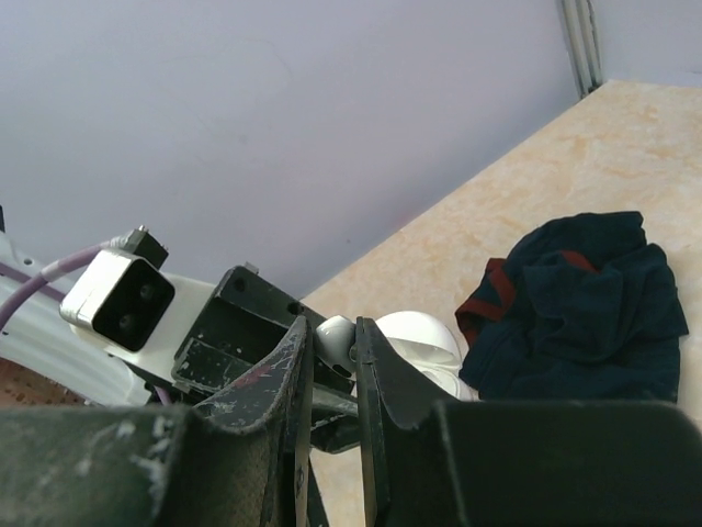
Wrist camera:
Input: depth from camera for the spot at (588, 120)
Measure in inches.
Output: Estimated at 26.1 inches.
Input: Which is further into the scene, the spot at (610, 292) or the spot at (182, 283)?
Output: I'd go with the spot at (610, 292).
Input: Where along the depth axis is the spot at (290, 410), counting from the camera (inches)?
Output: I'd estimate 2.9 inches.
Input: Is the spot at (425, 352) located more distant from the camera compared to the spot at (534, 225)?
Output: no
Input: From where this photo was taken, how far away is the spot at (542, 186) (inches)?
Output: Looks like 24.0 inches.
